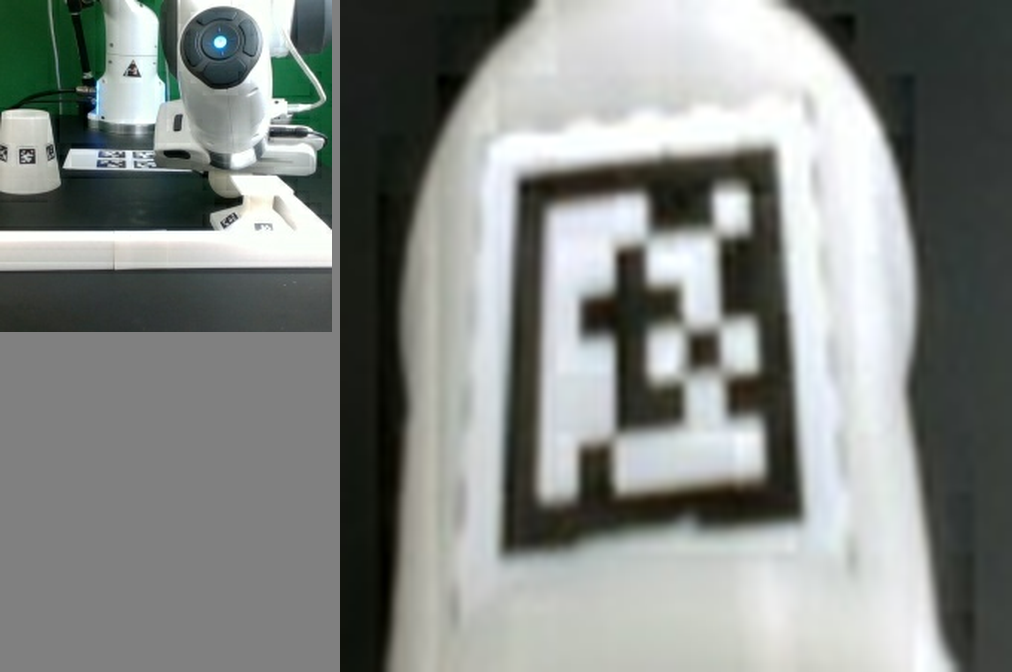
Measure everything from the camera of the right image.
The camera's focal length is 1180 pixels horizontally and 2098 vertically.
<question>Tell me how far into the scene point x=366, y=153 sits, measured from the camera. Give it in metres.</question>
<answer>0.138</answer>
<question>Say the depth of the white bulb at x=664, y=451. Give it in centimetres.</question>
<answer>7.8</answer>
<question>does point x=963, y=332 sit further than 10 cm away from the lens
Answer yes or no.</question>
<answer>Yes</answer>
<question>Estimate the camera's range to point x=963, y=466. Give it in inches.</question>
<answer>5.1</answer>
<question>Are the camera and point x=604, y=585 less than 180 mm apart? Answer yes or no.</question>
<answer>Yes</answer>
